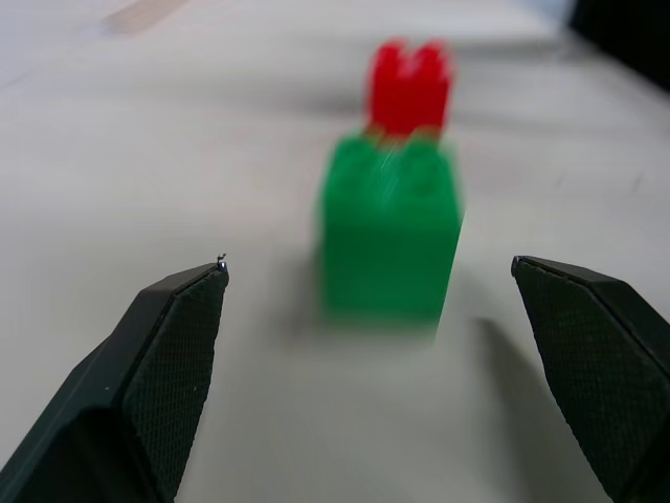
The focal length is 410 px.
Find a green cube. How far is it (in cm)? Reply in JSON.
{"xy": [392, 215], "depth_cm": 9.0}
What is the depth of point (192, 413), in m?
0.075
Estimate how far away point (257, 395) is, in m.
0.089
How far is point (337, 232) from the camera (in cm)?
9.3
